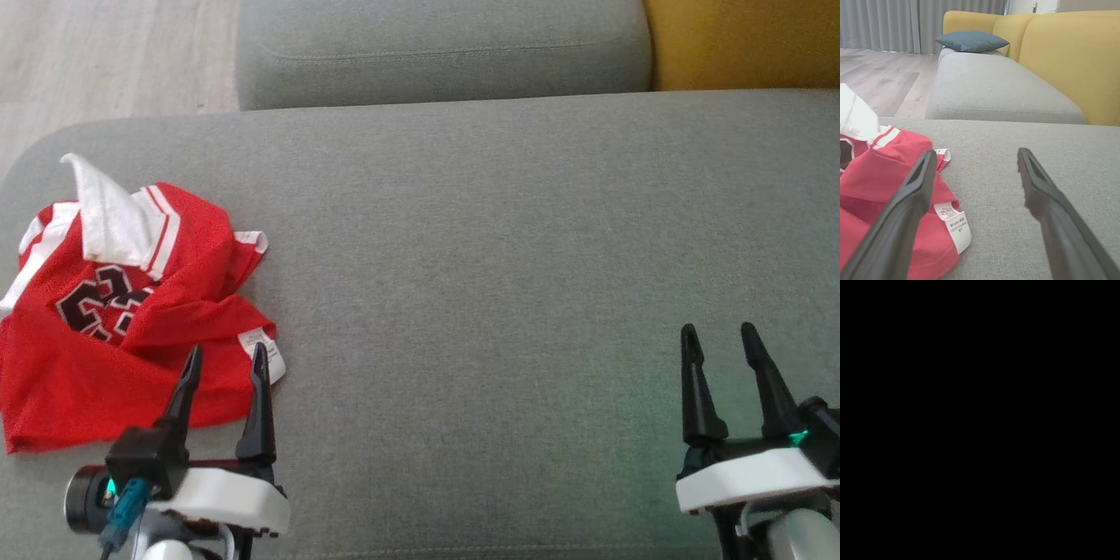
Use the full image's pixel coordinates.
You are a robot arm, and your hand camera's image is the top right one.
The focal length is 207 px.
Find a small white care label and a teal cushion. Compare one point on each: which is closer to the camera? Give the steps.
Small white care label: at (953, 225), depth: about 20.5 cm
Teal cushion: at (971, 41), depth: about 162.4 cm
Depths: 20.5 < 162.4
Closer: small white care label
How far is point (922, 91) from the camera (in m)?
1.759
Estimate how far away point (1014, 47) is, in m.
1.708
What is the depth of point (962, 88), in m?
0.753
